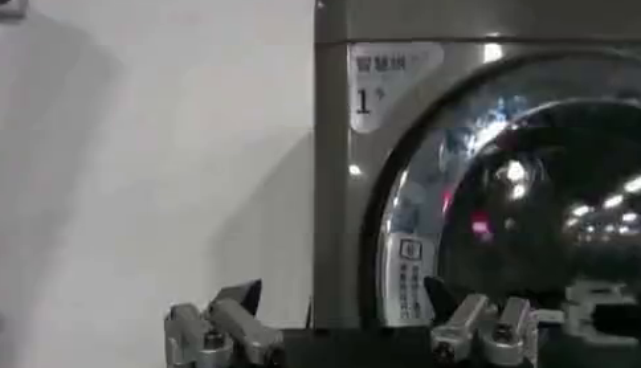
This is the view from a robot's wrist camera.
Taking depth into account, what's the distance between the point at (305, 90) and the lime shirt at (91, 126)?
I'd need a view that shows the lime shirt, and this one doesn't.
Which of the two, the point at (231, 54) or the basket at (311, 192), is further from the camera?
This photo doesn't show any basket.
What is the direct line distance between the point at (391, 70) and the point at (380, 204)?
17.5cm.
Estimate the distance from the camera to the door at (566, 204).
57.0cm.
